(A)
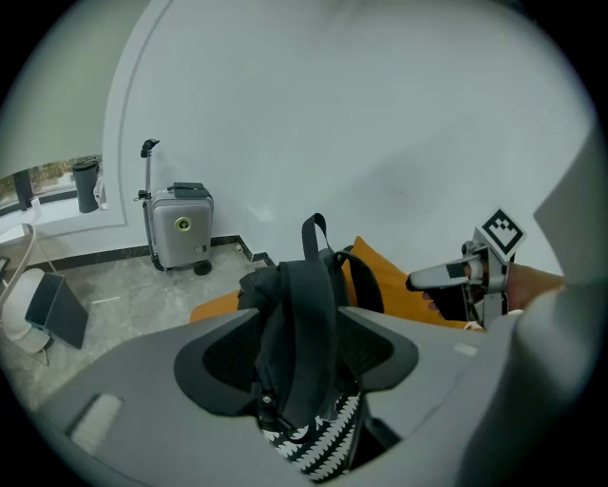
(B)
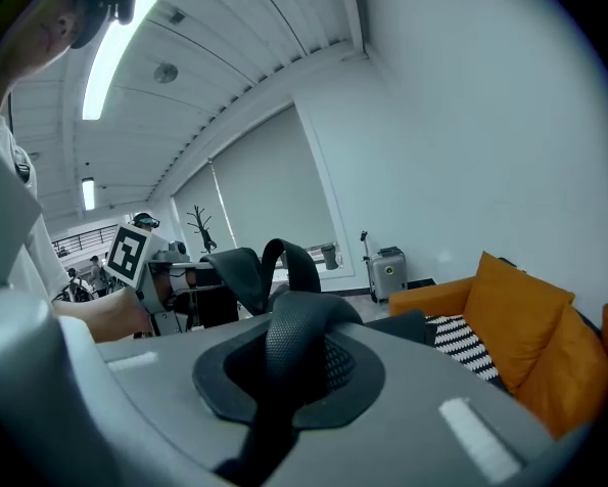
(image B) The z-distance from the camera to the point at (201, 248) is 3.06 metres.
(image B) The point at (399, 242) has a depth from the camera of 1.51 metres.
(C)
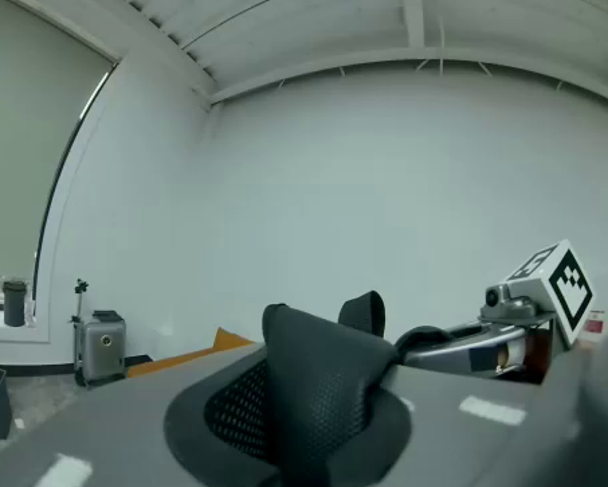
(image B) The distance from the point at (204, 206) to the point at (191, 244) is 1.20 metres.
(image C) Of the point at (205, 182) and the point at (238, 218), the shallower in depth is the point at (238, 218).
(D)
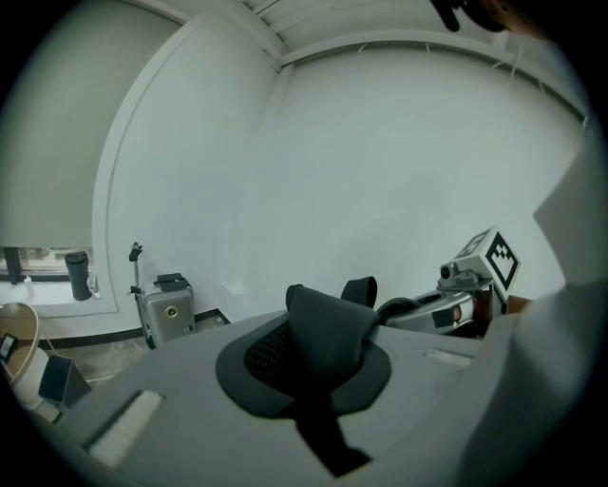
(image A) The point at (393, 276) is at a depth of 0.47 metres.
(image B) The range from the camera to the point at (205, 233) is 2.12 metres.
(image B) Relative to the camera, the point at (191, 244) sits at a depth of 3.20 metres.
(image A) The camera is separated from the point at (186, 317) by 0.65 metres.
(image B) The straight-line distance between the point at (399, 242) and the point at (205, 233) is 2.61 metres.
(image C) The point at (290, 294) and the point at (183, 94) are 2.13 metres apart.
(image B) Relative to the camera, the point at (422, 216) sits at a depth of 1.36 metres.
